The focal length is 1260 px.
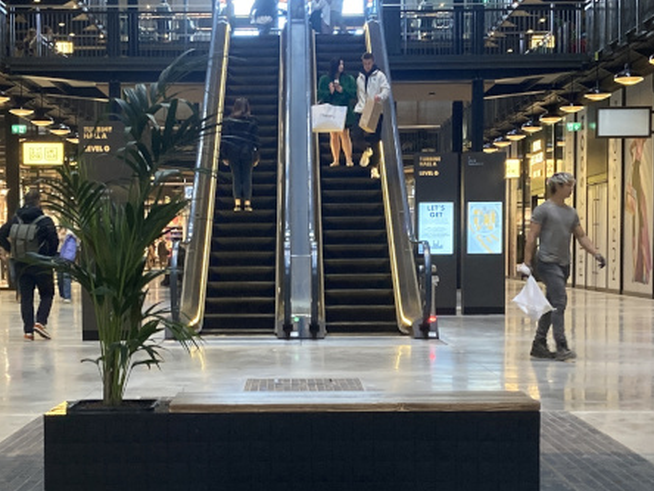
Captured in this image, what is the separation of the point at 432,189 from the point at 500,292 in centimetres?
184

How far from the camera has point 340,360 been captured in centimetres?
1169

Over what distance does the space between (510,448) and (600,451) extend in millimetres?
1911

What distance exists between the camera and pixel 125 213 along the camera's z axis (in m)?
5.32

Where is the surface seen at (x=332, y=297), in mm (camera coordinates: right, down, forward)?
(59, 616, 15204)

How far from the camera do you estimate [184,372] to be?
10.6 meters

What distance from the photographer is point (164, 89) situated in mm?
5335

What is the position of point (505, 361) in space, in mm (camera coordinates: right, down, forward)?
(1632, 1057, 11596)

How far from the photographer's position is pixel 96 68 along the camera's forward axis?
71.7 feet

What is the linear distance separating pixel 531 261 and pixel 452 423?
703 centimetres

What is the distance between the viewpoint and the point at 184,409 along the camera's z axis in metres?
5.04

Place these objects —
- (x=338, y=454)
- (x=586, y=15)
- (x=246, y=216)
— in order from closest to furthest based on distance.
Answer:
(x=338, y=454), (x=246, y=216), (x=586, y=15)

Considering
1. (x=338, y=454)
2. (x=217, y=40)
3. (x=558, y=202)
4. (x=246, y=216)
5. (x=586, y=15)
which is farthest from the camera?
(x=586, y=15)

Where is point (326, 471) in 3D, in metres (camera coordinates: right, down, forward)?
(0.00, 0.89, 5.01)

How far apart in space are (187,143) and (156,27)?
19484 mm

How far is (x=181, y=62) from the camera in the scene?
5.39 metres

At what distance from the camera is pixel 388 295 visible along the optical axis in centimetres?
1520

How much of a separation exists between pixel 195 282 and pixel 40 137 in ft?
68.1

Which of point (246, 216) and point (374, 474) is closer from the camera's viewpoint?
point (374, 474)

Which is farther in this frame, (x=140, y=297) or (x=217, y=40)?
(x=217, y=40)

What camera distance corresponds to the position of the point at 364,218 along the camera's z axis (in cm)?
1651

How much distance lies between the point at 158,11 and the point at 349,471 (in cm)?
1958

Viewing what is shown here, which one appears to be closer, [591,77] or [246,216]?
[246,216]
